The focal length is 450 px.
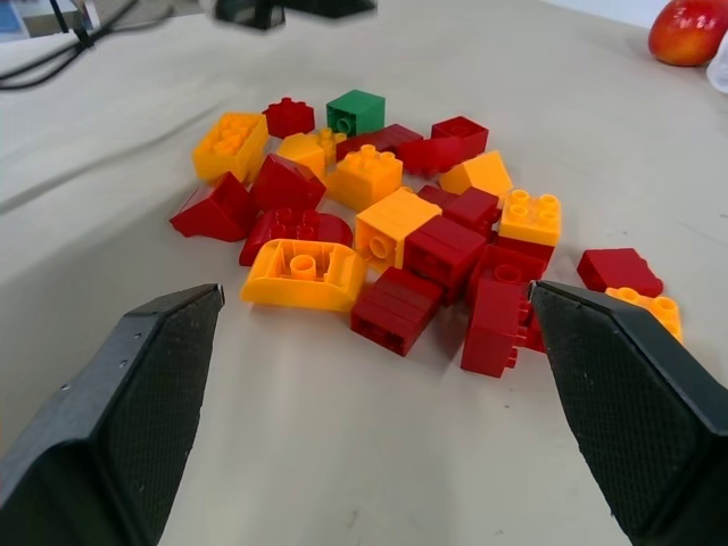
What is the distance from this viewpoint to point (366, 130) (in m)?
0.334

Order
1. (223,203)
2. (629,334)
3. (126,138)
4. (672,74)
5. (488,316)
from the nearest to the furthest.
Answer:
(629,334), (488,316), (223,203), (126,138), (672,74)

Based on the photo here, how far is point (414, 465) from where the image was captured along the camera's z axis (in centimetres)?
17.3

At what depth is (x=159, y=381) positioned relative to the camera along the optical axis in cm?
7.0

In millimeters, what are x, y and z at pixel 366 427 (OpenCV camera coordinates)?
(3, 65, 185)

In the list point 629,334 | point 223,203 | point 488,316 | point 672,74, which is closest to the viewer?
point 629,334

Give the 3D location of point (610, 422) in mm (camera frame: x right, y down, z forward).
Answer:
(41, 25, 72)

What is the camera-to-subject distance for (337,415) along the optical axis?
190 millimetres

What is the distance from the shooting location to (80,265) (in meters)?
0.248

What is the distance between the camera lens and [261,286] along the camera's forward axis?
21.4cm

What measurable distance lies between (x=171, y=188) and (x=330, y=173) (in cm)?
10.8

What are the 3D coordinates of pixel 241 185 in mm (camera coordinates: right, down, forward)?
(-69, -50, 263)

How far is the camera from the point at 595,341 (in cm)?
7.7

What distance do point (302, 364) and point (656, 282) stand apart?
181 millimetres

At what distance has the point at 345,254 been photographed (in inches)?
8.86

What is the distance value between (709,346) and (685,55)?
0.424 metres

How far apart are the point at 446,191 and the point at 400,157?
46 millimetres

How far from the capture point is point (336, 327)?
220mm

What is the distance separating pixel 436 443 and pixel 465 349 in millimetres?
41

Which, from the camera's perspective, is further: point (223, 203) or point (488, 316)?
point (223, 203)

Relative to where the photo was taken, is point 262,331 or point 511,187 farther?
point 511,187

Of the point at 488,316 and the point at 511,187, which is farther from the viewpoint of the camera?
the point at 511,187
